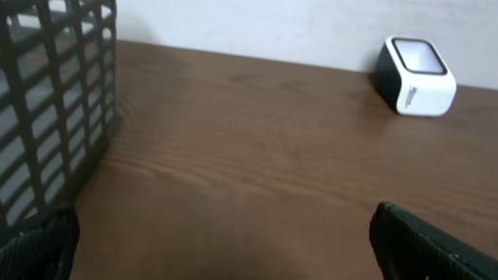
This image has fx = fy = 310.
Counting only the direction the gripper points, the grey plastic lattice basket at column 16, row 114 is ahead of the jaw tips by 3.5 inches.
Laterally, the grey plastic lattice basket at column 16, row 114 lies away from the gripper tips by 4.8 inches left.
